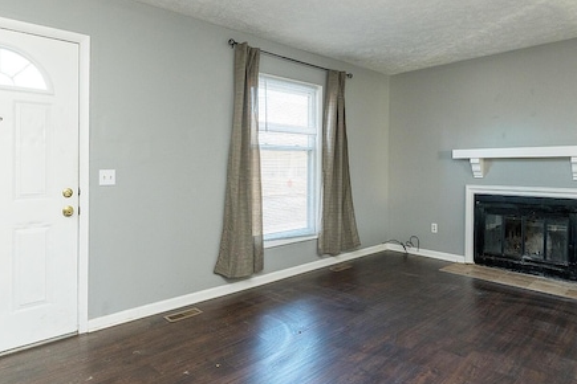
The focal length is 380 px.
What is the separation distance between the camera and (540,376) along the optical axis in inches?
81.9

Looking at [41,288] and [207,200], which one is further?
[207,200]

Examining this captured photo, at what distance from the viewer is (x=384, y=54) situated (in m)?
4.34

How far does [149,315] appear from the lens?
3.21 meters

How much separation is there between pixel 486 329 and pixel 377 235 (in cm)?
263

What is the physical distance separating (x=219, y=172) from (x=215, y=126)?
435mm

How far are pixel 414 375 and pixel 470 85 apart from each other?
3652 mm

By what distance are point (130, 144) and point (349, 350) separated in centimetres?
227

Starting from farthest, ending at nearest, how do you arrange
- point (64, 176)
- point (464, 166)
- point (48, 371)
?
1. point (464, 166)
2. point (64, 176)
3. point (48, 371)

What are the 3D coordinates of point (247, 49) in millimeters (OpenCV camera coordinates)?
(-375, -1360, 3593)

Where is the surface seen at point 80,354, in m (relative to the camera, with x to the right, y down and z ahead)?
(-1.34, 1.05, 2.60)

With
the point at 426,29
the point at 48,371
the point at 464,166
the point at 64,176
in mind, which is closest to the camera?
the point at 48,371

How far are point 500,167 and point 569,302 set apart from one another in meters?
1.65

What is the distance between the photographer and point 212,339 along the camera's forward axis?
2729 millimetres

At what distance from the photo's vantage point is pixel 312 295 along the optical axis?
11.7 ft

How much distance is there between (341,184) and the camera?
4.61 m

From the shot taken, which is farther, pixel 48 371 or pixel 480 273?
pixel 480 273

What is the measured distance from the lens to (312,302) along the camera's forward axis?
3405 mm

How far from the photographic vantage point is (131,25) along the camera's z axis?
306cm

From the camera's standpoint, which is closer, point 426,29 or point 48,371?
point 48,371

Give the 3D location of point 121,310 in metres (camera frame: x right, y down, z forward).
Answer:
(-1.29, 0.93, 3.10)

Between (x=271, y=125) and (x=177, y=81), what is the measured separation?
1.10 m

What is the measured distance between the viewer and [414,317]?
300 centimetres
